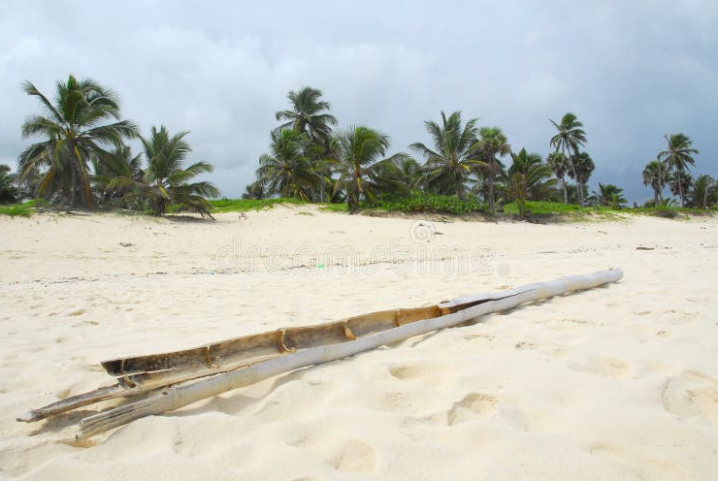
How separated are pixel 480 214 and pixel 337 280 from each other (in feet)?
53.2

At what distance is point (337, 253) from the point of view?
392 inches

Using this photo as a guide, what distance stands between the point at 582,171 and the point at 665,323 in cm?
4834

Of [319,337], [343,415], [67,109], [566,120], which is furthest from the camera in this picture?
[566,120]

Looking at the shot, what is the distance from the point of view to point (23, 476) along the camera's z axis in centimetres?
115

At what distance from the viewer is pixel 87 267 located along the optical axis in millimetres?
7584

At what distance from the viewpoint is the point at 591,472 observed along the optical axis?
109 cm

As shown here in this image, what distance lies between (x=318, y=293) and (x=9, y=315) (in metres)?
3.01

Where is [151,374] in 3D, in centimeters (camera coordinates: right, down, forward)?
(-94, 61, 168)

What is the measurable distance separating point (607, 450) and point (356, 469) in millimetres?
826

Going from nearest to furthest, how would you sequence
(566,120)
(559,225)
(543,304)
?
(543,304) < (559,225) < (566,120)

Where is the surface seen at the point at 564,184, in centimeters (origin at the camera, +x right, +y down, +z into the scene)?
(2317, -629, 4161)

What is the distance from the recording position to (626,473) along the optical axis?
1.08 metres

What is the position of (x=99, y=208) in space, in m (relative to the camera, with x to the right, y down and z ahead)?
(-11.19, -1.40, 16.04)

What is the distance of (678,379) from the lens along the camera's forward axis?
161 centimetres

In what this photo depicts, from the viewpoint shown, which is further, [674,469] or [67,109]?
[67,109]

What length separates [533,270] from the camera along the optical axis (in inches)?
212

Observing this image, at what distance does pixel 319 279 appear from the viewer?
5.44 m

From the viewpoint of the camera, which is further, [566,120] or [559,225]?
[566,120]

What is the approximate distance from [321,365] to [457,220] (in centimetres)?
1751

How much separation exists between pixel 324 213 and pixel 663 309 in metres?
16.3

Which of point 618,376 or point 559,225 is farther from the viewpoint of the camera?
point 559,225

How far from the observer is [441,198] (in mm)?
19894
